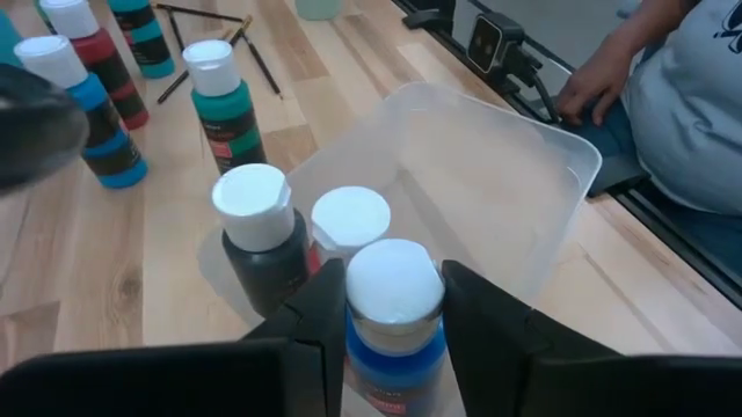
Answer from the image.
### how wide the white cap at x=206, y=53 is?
0.9 inches

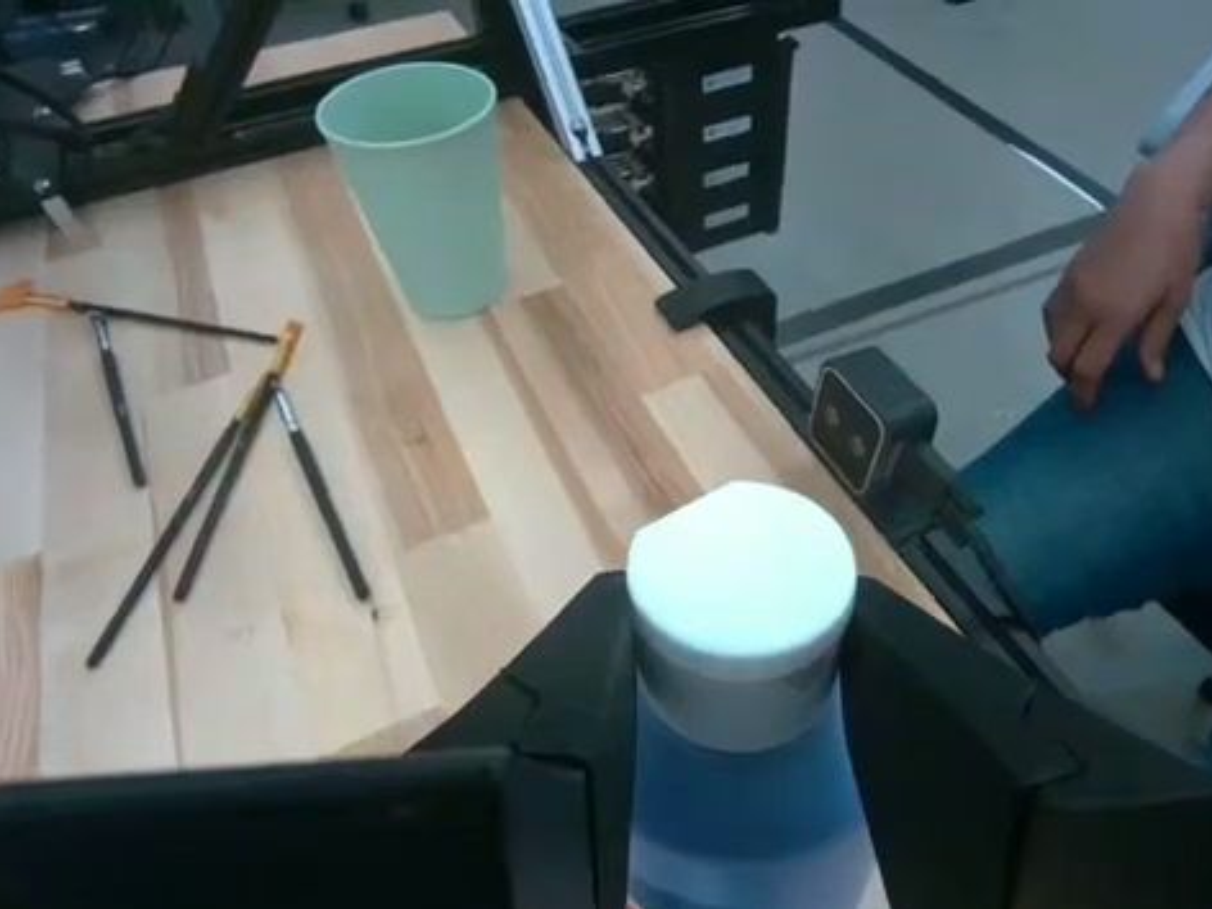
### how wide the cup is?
2.6 inches

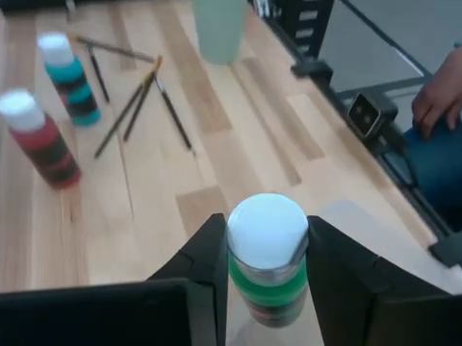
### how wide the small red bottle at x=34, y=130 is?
1.3 inches

